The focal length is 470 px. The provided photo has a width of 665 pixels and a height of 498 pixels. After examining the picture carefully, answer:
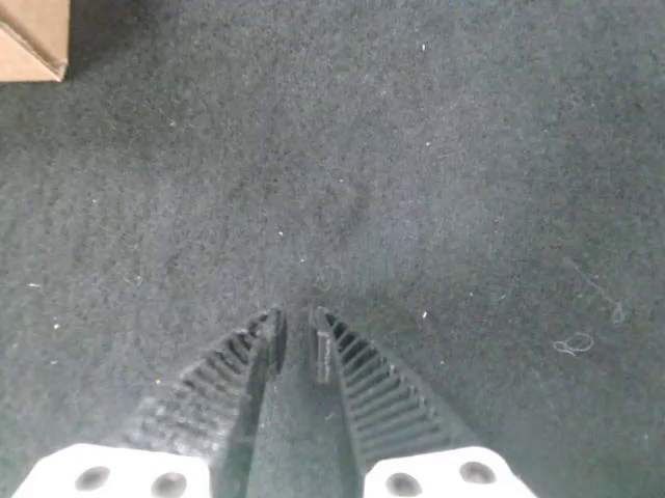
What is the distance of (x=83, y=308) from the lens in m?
0.147

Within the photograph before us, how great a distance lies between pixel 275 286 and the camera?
0.150 m

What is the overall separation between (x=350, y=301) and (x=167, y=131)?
8.1cm

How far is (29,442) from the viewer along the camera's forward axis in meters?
0.137

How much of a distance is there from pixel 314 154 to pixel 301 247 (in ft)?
0.103

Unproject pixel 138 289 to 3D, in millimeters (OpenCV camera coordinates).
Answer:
(-59, 14, 149)

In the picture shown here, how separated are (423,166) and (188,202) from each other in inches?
3.05

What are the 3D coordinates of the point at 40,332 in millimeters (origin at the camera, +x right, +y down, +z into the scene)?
(-88, 27, 145)

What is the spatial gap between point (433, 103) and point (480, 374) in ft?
0.290

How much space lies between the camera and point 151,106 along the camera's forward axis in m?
0.154

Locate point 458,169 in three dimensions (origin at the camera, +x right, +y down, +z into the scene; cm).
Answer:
(4.3, -2.4, 15.5)

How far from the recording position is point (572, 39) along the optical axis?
0.506 ft

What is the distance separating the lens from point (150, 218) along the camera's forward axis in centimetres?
15.2

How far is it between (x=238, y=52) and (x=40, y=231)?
8.6 cm

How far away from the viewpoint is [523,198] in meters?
0.154

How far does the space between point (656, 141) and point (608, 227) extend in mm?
32

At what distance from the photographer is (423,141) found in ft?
0.511

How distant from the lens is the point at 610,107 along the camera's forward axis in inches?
6.03
